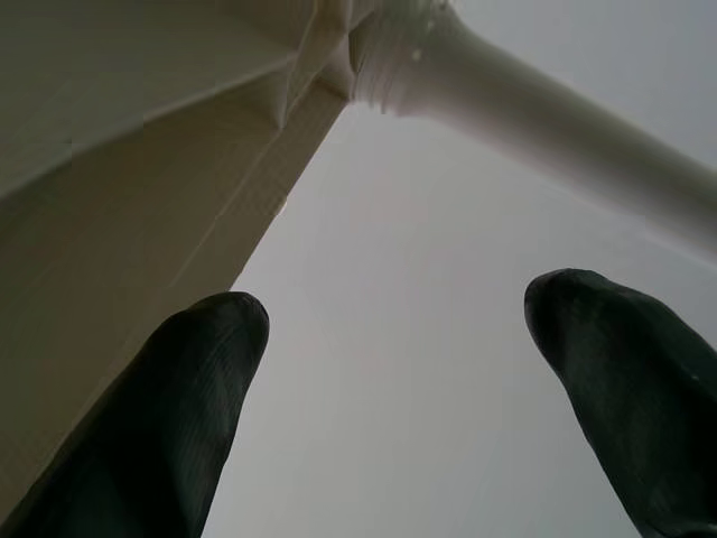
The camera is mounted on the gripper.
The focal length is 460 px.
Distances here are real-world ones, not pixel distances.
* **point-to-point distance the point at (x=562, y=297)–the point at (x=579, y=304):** 6 millimetres
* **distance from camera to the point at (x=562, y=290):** 88 millimetres
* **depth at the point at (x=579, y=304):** 82 millimetres
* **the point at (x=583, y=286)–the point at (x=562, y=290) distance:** 5 millimetres
